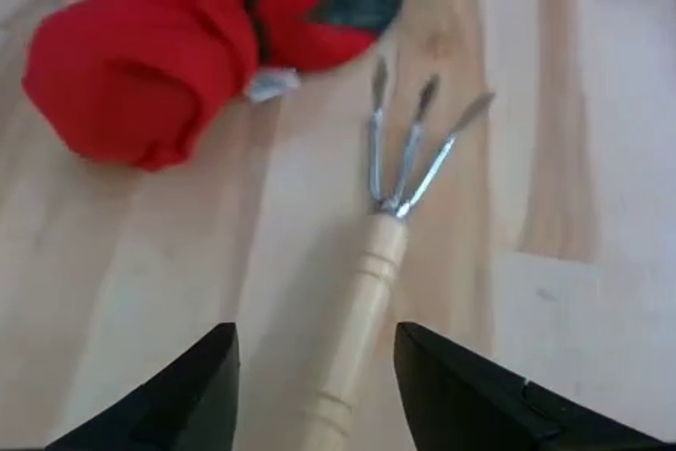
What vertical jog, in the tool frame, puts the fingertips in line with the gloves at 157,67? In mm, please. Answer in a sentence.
The TCP, moving up or down in the tool frame to center on the gloves at 157,67, needs to go 60 millimeters up.
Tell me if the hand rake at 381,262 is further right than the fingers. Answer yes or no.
yes
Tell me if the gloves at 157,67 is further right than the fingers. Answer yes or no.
no
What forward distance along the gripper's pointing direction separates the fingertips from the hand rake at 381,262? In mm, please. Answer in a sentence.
The forward offset of the hand rake at 381,262 from the gripper's fingertips along the approach axis is 55 millimeters.
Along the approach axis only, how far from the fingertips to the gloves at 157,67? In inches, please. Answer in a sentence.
Projected onto the approach axis, the distance from the fingertips to the gloves at 157,67 comes to 2.2 inches.
